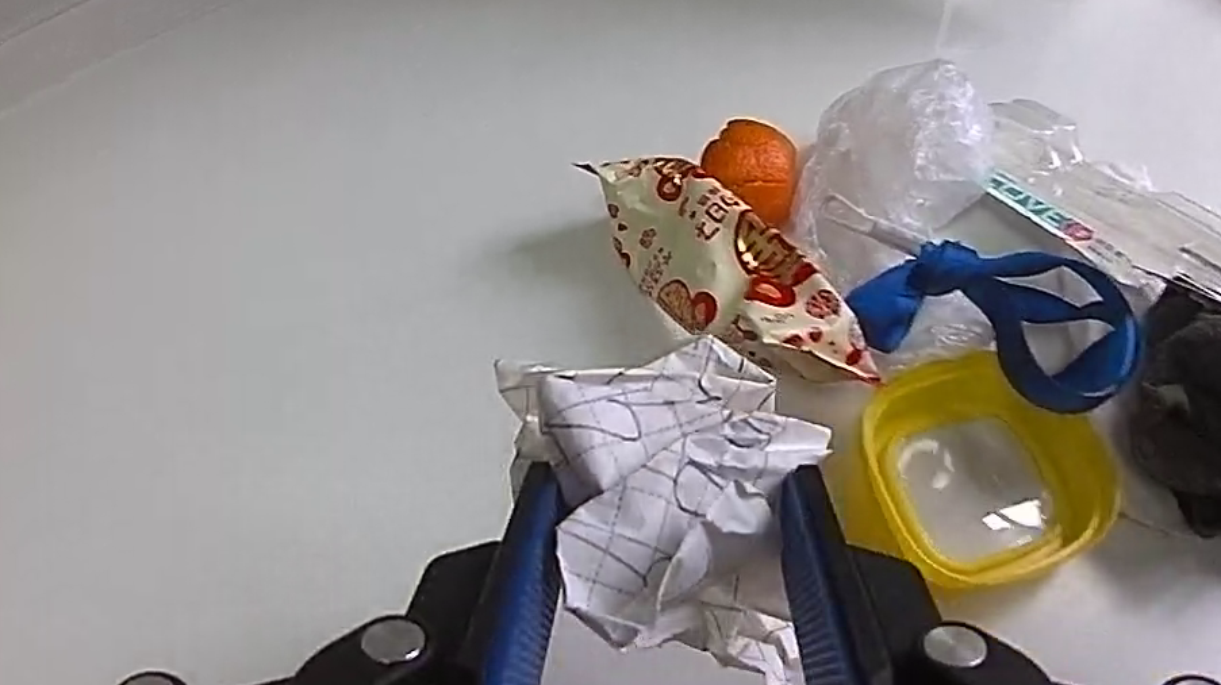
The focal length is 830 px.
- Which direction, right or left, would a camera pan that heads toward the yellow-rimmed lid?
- Right.
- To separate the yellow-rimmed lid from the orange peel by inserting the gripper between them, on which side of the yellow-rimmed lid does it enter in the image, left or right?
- Left.
